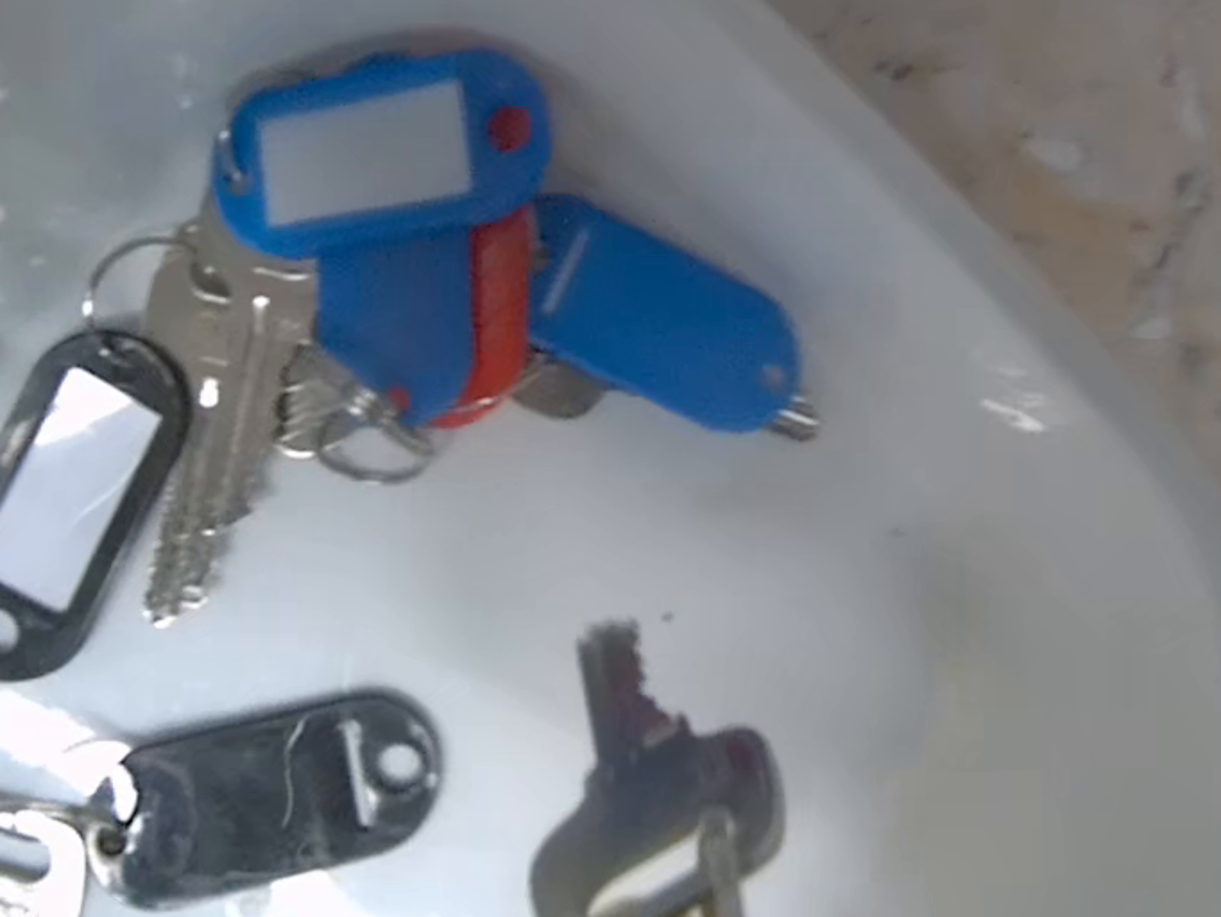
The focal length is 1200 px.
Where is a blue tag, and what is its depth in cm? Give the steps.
Pixel: (640, 312)
Opposite edges: (542, 266), (797, 391)
Span in the image = √((797 − 542)² + (391 − 266)²) = 284 px
True span ≈ 3.8 cm
Distance from the camera = focal length × true span / span in the image = 1200 × 3.8 / 284 = 16.1 cm
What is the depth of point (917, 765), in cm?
18.6
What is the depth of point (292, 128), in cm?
14.4
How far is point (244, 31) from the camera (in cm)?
14.1
